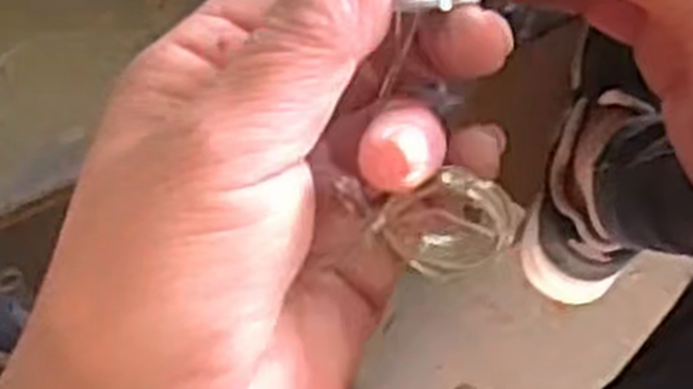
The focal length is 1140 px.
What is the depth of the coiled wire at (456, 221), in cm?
24.1
